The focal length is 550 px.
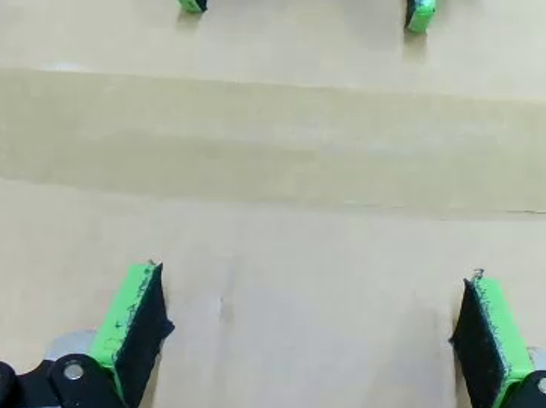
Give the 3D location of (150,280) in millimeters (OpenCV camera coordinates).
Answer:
(-30, 19, 129)

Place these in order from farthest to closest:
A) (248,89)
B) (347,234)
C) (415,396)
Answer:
(248,89)
(347,234)
(415,396)

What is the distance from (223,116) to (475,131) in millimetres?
85

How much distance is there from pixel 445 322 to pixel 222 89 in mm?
106

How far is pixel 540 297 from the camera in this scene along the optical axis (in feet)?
0.484

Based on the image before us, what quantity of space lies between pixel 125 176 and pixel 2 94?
0.065 metres

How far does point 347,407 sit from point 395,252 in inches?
1.85

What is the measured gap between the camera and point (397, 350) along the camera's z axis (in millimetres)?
142

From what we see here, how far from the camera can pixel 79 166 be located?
170mm

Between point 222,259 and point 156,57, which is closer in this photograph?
point 222,259

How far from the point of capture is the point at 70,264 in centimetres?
15.4

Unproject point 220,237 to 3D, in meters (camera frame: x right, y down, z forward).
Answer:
(-0.015, 0.010, 0.159)

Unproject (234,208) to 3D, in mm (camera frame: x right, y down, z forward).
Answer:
(-11, 1, 163)

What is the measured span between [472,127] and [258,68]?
0.078 m

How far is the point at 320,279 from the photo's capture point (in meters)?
0.153

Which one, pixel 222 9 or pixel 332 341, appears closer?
pixel 332 341

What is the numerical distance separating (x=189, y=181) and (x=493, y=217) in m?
0.095

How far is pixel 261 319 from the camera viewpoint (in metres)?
0.147

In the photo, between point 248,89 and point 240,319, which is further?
point 248,89

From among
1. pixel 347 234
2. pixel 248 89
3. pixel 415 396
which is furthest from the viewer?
pixel 248 89

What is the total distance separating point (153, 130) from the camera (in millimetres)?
177

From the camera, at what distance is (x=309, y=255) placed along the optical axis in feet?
0.513

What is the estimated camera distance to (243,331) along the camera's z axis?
14.5 centimetres
